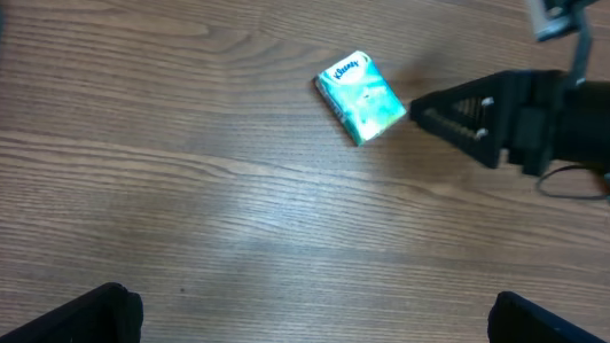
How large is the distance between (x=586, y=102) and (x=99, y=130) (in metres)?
0.362

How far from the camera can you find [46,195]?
301 mm

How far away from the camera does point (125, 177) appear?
1.033 ft

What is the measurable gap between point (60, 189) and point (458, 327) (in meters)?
0.378

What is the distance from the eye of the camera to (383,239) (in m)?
0.353

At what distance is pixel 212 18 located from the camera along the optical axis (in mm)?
349

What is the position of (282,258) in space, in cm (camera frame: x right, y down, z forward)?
(-2.0, 7.8, 33.2)

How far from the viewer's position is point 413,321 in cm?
34.8

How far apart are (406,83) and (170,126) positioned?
23.4cm

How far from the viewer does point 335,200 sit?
349mm

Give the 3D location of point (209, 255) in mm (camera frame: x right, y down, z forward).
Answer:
(-82, 72, 320)

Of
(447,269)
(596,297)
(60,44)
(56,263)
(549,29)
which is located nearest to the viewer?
(549,29)

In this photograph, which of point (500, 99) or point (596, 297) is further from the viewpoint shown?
point (596, 297)

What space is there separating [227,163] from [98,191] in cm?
10.8

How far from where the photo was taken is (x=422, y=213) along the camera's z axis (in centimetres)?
36.4

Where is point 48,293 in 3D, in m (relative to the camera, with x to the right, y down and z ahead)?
(-0.201, 0.096, 0.293)

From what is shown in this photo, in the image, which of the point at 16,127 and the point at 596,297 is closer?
the point at 16,127

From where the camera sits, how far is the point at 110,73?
1.063 feet

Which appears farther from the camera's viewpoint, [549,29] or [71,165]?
[71,165]

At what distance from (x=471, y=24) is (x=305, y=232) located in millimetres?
293

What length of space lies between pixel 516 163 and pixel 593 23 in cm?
33.4

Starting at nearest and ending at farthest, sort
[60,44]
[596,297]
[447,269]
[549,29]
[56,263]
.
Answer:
[549,29] < [56,263] < [60,44] < [447,269] < [596,297]

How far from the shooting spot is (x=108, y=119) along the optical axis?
0.319m
